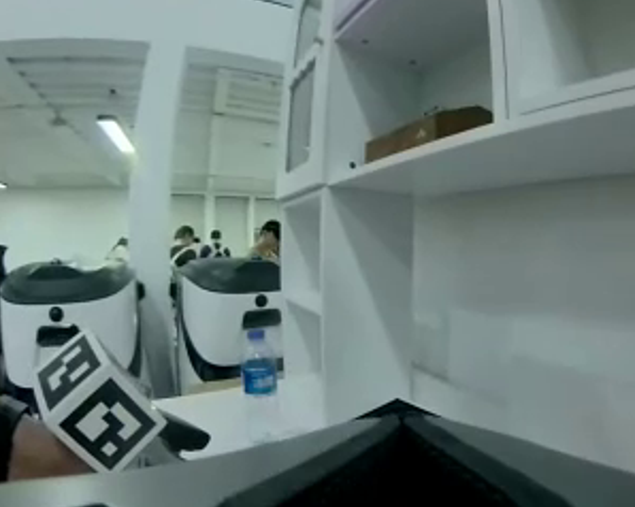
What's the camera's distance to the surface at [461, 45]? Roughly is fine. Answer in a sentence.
It's 22 inches away.

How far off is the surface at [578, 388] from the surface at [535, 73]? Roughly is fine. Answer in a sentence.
They're about 19 inches apart.

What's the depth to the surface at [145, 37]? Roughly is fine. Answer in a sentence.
I'd estimate 69 inches.

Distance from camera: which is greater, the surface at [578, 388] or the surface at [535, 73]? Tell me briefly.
Looks like the surface at [578, 388].

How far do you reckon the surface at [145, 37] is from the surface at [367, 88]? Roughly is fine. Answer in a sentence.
It comes to 75 inches.

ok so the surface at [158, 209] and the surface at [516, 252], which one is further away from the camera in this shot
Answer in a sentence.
The surface at [158, 209] is the more distant one.

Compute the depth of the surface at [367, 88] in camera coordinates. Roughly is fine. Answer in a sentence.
The camera is 26 inches from the surface at [367, 88].

